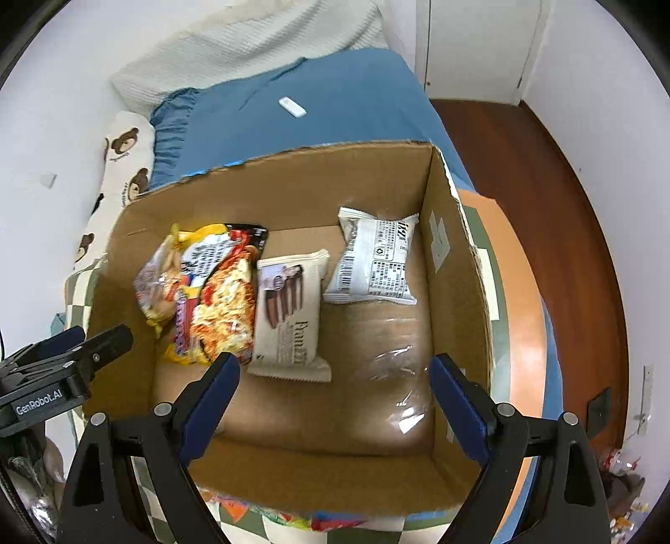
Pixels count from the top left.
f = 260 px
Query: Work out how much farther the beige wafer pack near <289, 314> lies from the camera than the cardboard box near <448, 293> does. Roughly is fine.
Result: About 42mm.
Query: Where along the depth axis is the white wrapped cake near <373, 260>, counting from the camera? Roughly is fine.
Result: About 215mm.
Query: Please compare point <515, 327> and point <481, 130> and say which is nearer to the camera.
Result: Point <515, 327>.
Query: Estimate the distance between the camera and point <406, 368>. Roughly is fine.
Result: About 209mm.
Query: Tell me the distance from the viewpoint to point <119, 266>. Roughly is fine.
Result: About 216mm.
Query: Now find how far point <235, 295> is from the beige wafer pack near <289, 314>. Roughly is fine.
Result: About 55mm.
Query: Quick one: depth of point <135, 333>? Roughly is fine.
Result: About 229mm.
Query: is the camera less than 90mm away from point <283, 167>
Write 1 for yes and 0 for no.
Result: 0
